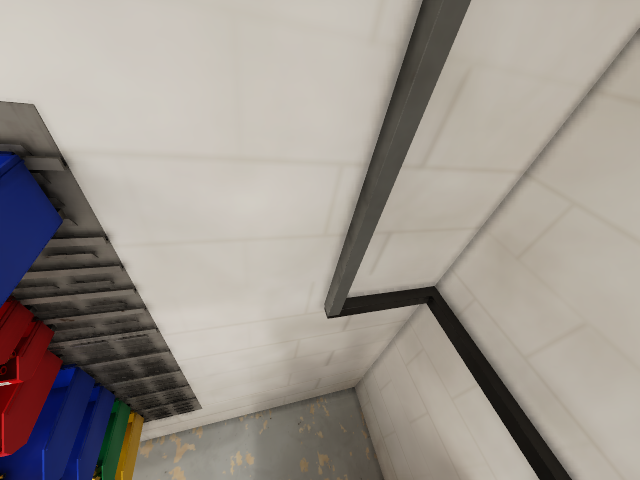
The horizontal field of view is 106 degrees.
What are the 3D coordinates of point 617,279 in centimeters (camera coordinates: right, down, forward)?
(71.3, 9.5, 58.4)

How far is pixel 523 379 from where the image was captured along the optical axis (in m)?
0.797

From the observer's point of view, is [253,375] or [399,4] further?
[253,375]

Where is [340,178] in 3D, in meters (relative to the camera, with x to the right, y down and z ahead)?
(0.051, -0.152, 0.603)

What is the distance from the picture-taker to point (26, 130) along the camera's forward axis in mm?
387

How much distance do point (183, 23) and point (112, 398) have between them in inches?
54.08

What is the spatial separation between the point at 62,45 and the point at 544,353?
1266 millimetres

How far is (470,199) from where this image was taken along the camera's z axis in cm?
78.5

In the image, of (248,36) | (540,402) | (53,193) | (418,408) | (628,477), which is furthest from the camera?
(418,408)

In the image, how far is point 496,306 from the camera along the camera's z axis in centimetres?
87.0

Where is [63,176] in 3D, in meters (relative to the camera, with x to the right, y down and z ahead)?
(-0.468, -0.116, 0.444)

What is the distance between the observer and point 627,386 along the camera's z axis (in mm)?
577

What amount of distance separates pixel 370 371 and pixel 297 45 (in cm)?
195.7

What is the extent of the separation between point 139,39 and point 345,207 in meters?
0.502

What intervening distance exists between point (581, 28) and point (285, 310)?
1.084 meters

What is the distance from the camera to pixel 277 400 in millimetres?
1792

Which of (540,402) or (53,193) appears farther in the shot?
(540,402)

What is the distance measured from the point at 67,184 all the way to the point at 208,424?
196.2cm

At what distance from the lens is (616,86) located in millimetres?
569

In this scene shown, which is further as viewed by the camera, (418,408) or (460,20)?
(418,408)

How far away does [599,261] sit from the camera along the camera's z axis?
612 millimetres

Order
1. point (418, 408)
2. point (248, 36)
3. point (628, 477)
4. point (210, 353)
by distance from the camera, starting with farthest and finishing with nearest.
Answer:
point (418, 408)
point (210, 353)
point (628, 477)
point (248, 36)

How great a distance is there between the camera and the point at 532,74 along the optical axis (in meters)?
0.544
